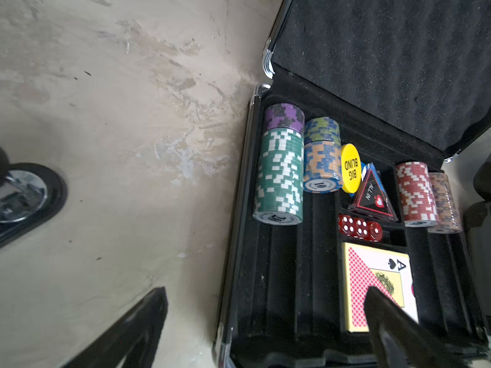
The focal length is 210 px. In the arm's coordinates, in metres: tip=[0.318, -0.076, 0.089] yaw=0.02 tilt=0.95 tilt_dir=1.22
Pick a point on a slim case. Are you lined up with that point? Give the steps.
Slim case: pixel (266, 62)
Spot straight below the gripper: (236, 288)
Error right in the picture ≈ 0.015 m
Error up in the picture ≈ 0.176 m
Picture right, in the arm's axes = (cos(yaw), sin(yaw)) = (cos(0.02), sin(0.02)) = (1.000, 0.020)
Picture up, in the arm's axes = (-sin(yaw), cos(yaw)) = (-0.020, 1.000)
Move = error right · picture right + error up · picture up = 0.015 · (1.000, 0.020) + 0.176 · (-0.020, 1.000) = (0.011, 0.176) m
Goal = tip + move = (0.318, -0.076) + (0.011, 0.176) = (0.329, 0.100) m
Distance to move = √(0.011² + 0.176²) = 0.176 m
Lined up (within 0.02 m)? 0.176 ≥ 0.02, so no
